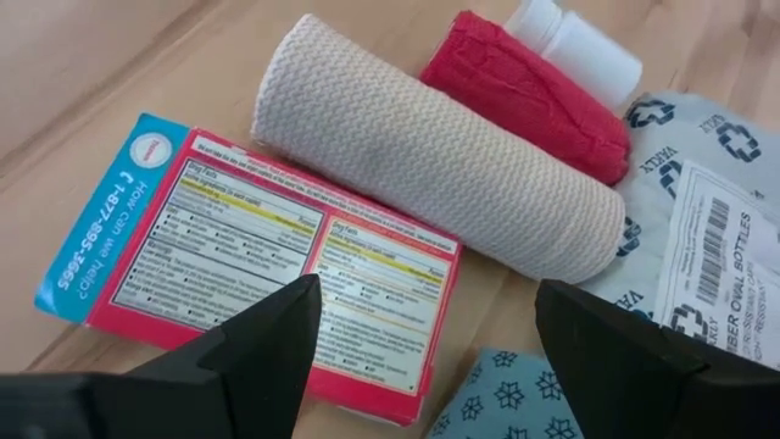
Would a small move of the gripper to the camera's left take it farther from the red roll at <529, 90>? Return JSON.
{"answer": "yes"}
Would a line sliding down from the top of the photo reach the beige roll at <440, 183> before the red roll at <529, 90>? Return JSON.
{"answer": "no"}
Which of left or right would make the claim 'the white bottle at <579, 44> isn't on the gripper's ___' the truth, judging by the camera view? Return JSON.
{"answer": "left"}
Horizontally speaking, is the white bottle at <579, 44> between the beige roll at <440, 183> and the right edge of the image? Return JSON.
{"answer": "yes"}
Cropping away the upper part of the picture bit by bit, which of the beige roll at <440, 183> or the white bottle at <579, 44> is the last to remain? Return JSON.
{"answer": "the beige roll"}
To move the red roll at <529, 90> off the picture by the shortest route, should it be slid left or right? Return JSON.
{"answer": "right"}
